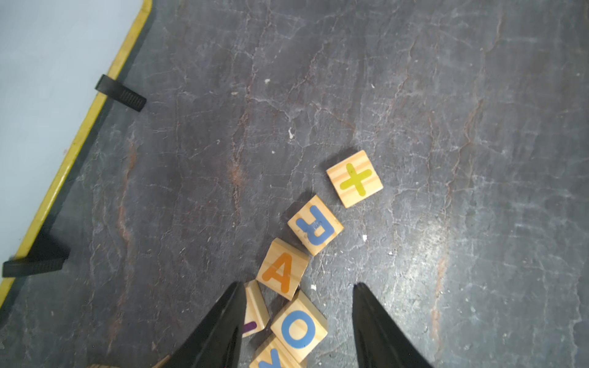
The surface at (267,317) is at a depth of 16 centimetres.
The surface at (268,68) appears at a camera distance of 17 centimetres.
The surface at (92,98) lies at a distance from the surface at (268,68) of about 14 centimetres.
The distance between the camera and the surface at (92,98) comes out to 16 centimetres.
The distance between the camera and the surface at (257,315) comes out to 15 centimetres.
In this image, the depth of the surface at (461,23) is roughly 16 centimetres.
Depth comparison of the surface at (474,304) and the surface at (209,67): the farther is the surface at (209,67).
